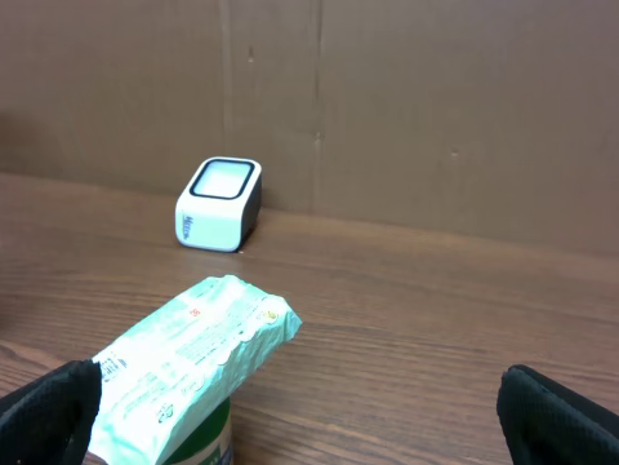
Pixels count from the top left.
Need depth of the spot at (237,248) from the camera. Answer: Around 0.542 m
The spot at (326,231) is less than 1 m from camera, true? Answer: Yes
